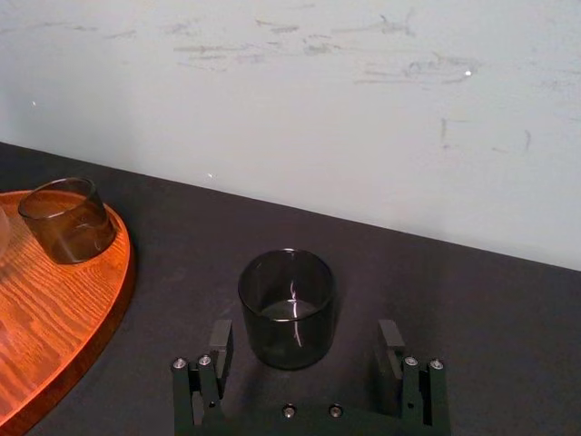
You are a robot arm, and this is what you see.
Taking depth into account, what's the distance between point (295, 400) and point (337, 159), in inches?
That's roughly 9.1 inches.
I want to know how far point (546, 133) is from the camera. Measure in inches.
About 11.1 inches from the camera.
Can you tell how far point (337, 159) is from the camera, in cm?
Estimated at 36.8 centimeters.
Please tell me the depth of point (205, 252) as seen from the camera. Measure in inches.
I'd estimate 14.1 inches.
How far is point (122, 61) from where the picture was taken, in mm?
I'd say 408 millimeters.
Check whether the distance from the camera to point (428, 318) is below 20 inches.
yes
